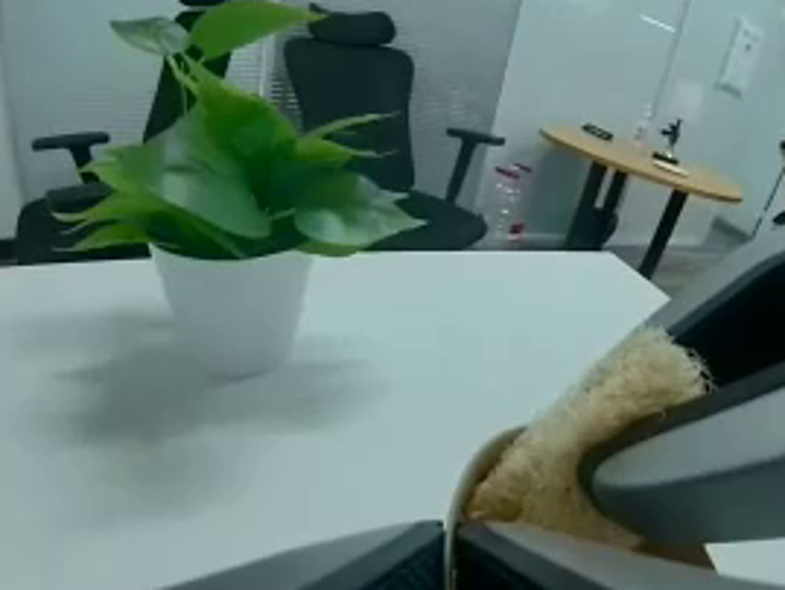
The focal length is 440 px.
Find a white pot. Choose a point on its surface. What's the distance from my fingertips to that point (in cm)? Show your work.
Where the fingertips would meet: at (471, 507), depth ~ 11.0 cm
White pot: at (234, 308), depth ~ 23.7 cm
Forward = object depth - fingertip depth = 23.7 - 11.0 = 12.7 cm
Right of the fingertips ~ -12.6 cm
Down from the fingertips ~ -5.1 cm
Total distance = sqrt(forward**2 + right**2 + down**2) = sqrt(12.7**2 + (-12.6)**2 + (-5.1)**2) = 18.6 cm
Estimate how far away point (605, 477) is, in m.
0.087
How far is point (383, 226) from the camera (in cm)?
25.2
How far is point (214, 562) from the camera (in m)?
0.174
